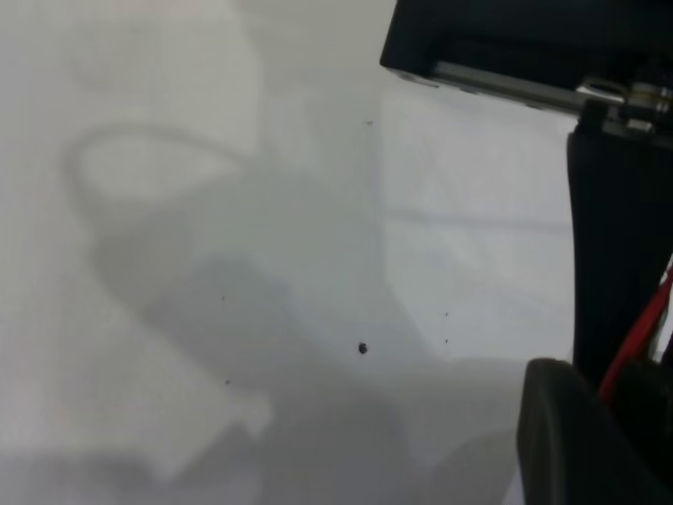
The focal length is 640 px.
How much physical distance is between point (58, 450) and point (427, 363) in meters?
0.15

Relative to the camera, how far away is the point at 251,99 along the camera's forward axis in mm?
302

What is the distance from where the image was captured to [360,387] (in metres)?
0.27

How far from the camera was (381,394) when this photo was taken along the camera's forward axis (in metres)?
0.28

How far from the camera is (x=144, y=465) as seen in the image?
230 mm

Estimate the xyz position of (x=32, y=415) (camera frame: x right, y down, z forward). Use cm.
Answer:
(-10.5, 5.2, 22.0)

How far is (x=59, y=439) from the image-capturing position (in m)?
0.22

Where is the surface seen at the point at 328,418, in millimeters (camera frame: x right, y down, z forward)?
(-6, 64, 262)

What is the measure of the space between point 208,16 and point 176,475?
207 mm

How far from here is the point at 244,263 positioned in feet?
0.88

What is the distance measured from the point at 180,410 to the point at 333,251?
9.5 centimetres

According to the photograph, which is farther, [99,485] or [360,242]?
[360,242]

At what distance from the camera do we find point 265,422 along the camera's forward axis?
0.25 m

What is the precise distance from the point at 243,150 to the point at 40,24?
0.10 meters

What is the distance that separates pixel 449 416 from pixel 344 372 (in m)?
0.05

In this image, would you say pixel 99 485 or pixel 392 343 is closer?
pixel 99 485

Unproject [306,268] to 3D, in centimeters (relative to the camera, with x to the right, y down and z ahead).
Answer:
(-1.6, 0.4, 28.0)

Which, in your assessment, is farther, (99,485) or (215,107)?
(215,107)

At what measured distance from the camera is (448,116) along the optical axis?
0.35 metres

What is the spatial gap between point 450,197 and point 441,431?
11.9 cm

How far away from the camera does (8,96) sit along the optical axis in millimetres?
254
